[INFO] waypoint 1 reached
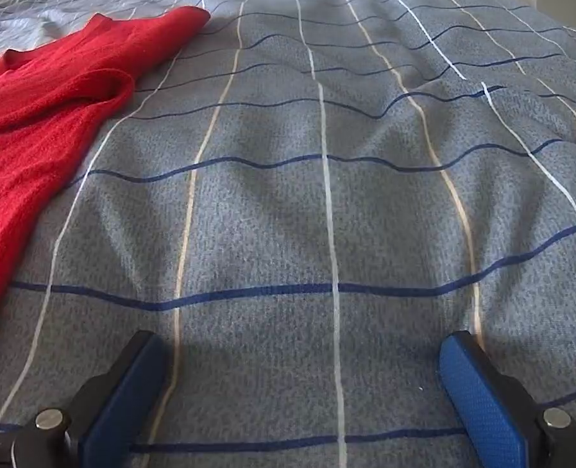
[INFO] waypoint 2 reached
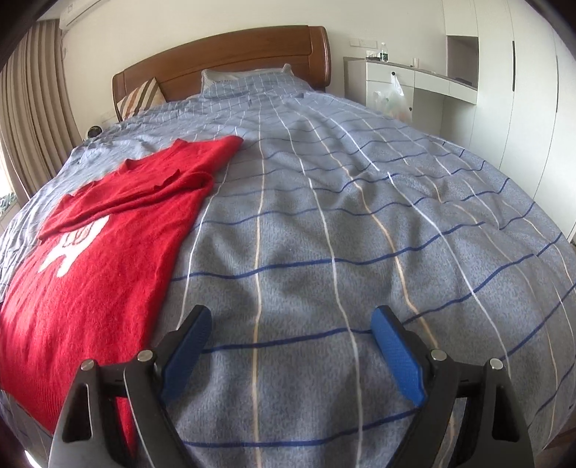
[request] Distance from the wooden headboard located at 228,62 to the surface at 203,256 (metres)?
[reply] Approx. 1.803 metres
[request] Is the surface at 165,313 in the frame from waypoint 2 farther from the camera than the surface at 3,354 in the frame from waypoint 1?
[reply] Yes
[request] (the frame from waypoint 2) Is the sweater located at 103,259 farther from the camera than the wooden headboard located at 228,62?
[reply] No
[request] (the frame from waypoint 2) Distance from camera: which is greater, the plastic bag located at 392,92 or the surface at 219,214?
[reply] The plastic bag located at 392,92
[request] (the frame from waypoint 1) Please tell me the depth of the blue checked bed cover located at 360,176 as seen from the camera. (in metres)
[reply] Approx. 0.130 metres
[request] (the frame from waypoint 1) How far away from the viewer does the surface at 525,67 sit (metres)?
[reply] Approx. 0.202 metres
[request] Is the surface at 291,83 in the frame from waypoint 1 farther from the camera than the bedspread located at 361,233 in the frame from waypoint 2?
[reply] Yes
